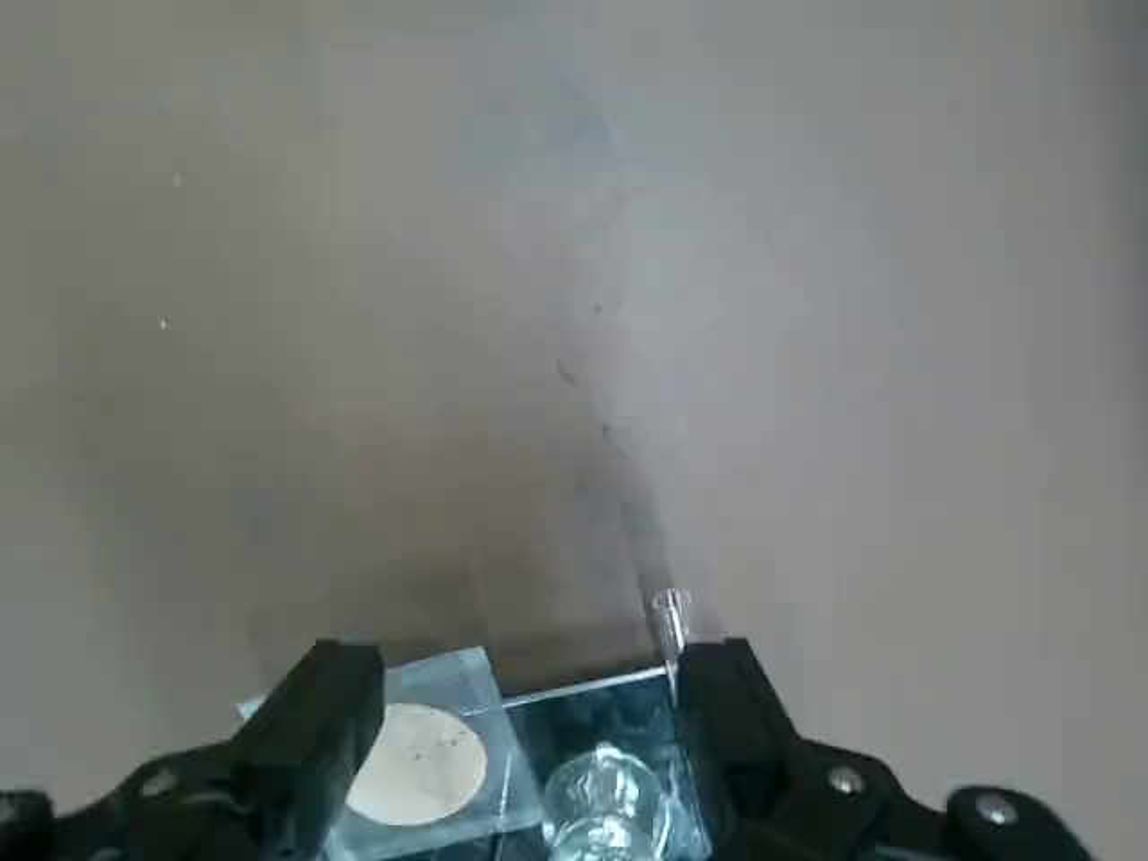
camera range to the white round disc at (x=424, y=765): 0.359 m
